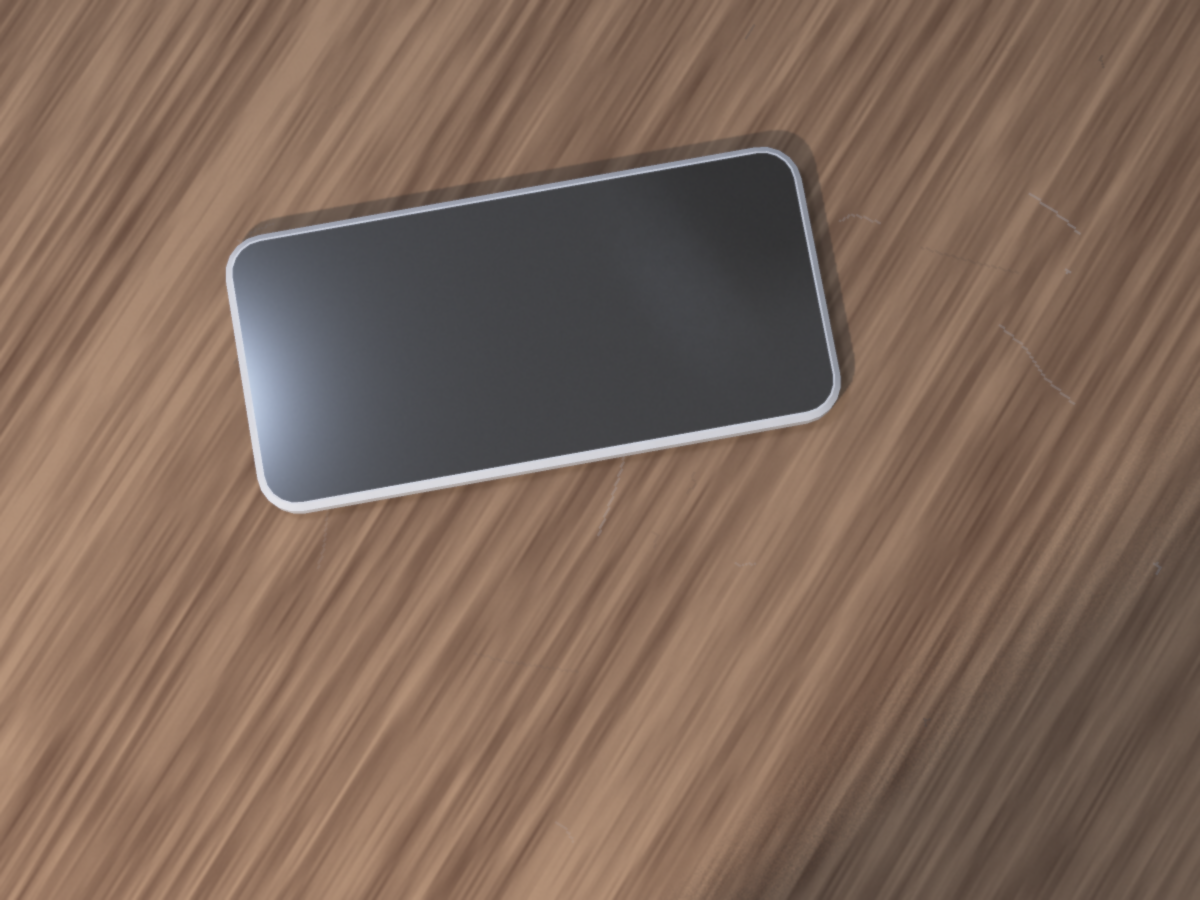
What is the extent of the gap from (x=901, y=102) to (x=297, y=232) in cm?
15.8

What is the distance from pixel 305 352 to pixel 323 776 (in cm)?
10.5

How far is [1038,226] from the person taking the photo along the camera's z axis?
1.942 feet

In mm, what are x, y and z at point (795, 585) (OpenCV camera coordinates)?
(49, 34, 579)

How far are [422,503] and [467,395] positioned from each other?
0.03 metres

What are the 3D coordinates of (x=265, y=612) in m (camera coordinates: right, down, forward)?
(-0.084, 0.041, 0.579)

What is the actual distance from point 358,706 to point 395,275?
108 millimetres

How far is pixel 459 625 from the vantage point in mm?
578

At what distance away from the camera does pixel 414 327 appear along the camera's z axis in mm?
581

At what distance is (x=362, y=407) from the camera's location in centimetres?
57.8

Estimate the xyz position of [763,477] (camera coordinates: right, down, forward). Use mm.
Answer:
(41, 7, 583)

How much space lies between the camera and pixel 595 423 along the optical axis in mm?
577

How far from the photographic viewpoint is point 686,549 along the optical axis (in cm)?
58.1

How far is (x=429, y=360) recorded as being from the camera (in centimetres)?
58.0

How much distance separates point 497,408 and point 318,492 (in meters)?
0.05

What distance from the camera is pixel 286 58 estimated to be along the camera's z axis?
600 mm

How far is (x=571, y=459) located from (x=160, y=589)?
0.354 ft

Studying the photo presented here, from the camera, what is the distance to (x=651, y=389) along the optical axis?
57.8 cm
